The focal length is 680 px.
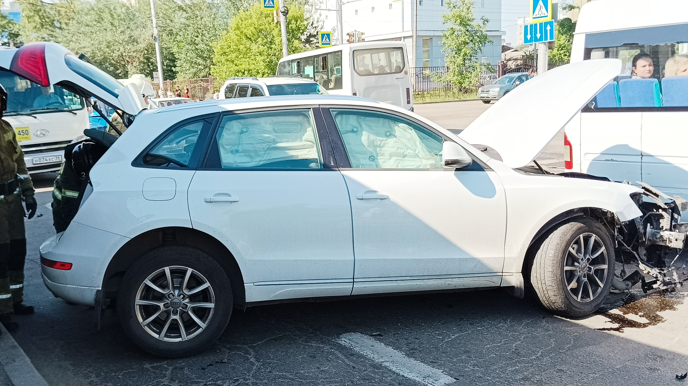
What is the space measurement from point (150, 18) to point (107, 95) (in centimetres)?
5055

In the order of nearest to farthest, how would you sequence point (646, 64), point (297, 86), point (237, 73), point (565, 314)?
point (565, 314) → point (646, 64) → point (297, 86) → point (237, 73)

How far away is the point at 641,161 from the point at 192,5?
45211mm

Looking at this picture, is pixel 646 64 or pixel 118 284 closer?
pixel 118 284

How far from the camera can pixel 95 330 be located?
5035 millimetres

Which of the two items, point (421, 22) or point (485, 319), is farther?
point (421, 22)

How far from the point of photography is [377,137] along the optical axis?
4847 mm

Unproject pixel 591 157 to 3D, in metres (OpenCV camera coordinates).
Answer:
(2.71, -0.38, 7.55)

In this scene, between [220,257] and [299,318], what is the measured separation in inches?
40.2

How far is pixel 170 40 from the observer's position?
5100 cm

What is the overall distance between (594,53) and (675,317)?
3.48 m

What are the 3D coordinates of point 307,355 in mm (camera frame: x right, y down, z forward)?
(-242, 1074, 4489)

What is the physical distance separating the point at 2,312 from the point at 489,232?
3666 millimetres

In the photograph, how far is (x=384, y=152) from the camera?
4.82m

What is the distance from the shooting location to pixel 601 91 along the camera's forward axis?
715cm

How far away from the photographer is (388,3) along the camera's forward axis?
2467 inches

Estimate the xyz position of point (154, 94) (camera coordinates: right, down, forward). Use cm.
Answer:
(-289, -149, 1041)

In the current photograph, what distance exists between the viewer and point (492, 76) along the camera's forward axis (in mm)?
49901

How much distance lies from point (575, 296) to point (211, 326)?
264cm

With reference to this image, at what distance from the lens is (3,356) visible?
175 inches

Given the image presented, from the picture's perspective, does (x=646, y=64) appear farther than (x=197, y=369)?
Yes

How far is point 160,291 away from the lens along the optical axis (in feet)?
14.2

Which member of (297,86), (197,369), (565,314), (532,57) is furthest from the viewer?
(532,57)
